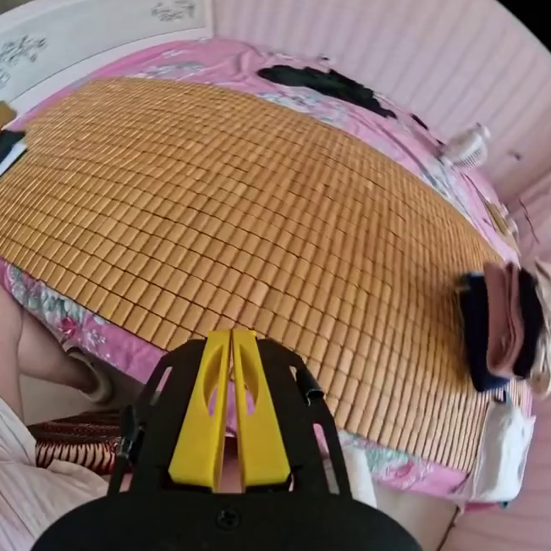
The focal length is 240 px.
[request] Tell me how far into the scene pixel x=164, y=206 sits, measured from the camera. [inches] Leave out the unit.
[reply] 16.8
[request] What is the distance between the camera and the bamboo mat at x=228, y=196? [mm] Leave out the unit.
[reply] 481
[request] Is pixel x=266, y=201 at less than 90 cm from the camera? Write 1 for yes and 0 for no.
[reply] 1
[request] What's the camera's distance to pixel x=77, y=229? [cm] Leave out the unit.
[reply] 35.6
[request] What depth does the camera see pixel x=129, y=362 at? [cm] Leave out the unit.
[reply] 30.1
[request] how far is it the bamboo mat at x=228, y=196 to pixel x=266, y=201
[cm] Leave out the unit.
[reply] 7.9
